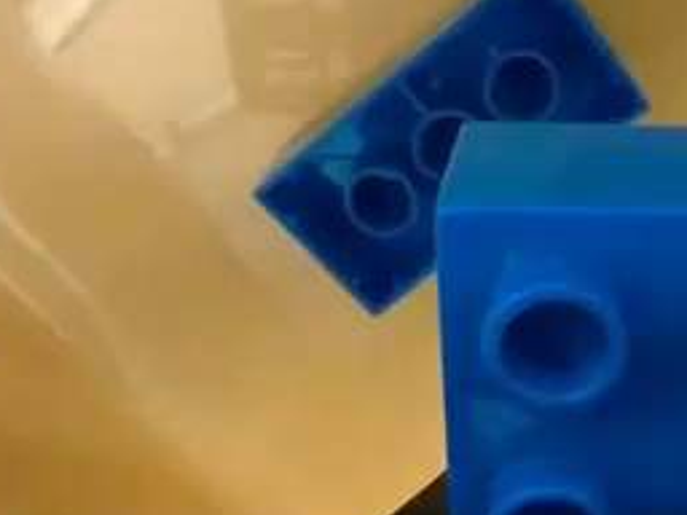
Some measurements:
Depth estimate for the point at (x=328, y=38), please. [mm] approx. 168 millimeters
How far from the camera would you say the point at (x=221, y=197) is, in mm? approx. 185 millimeters
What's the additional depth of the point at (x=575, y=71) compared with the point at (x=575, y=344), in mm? approx. 92 millimeters
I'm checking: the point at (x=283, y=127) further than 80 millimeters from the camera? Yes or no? yes
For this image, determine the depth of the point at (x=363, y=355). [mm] approx. 197 millimeters
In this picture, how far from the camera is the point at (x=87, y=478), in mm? approx. 168 millimeters
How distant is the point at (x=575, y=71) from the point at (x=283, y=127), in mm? approx. 58 millimeters
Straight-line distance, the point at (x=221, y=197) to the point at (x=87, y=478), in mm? approx. 59 millimeters
